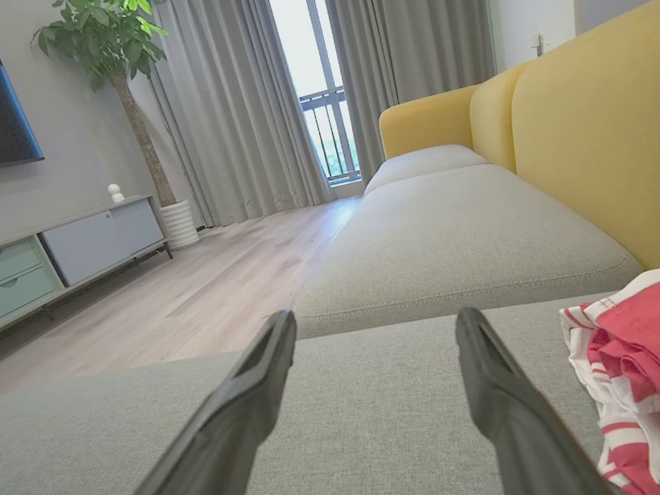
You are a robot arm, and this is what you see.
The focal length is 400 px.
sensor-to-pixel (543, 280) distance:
519 mm
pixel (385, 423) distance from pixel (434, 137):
2591 mm
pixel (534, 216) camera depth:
714 mm
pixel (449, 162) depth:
1705 mm
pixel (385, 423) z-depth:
266 mm
